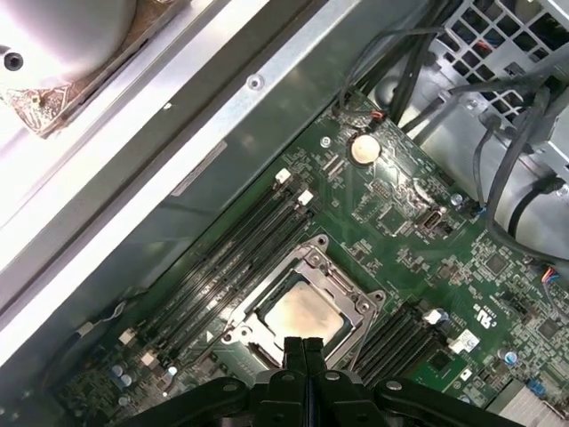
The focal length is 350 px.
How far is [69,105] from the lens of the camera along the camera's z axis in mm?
265

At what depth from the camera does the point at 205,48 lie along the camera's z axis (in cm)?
27.7

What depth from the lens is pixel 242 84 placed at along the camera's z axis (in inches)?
3.94

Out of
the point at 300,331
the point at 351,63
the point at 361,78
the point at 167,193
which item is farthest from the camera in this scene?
the point at 361,78

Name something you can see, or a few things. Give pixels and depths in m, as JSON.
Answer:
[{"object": "chip", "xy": [302, 311], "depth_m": 0.237}]

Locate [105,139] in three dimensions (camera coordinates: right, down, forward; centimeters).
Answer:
(-13.8, -6.1, 27.4)

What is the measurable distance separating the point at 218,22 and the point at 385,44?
131 millimetres

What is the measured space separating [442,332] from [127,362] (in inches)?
8.46

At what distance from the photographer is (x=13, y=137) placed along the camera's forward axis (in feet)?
0.895

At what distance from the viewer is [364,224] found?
0.247 meters

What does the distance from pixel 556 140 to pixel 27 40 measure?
12.70 inches

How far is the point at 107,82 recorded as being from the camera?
0.903ft

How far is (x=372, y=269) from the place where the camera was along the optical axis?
246mm

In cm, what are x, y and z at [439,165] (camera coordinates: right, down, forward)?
(11.7, -3.9, 26.2)

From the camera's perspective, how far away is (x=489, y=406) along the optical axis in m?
0.241

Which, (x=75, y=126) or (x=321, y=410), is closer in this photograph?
(x=321, y=410)

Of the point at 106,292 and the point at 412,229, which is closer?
the point at 106,292

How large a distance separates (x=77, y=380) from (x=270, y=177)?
0.195 meters
